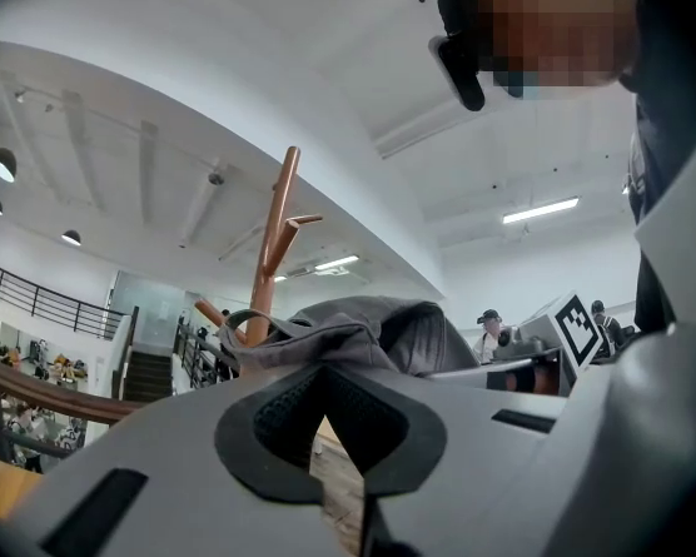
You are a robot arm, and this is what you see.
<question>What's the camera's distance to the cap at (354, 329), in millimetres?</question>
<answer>110 millimetres</answer>
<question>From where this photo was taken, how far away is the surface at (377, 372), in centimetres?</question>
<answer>9.5 centimetres</answer>
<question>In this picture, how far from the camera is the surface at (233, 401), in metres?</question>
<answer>0.059 metres</answer>
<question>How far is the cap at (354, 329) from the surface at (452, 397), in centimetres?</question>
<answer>6.1 centimetres</answer>
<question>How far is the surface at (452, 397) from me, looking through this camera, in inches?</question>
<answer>2.6 inches</answer>
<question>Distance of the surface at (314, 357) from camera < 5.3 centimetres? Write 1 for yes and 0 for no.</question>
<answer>0</answer>
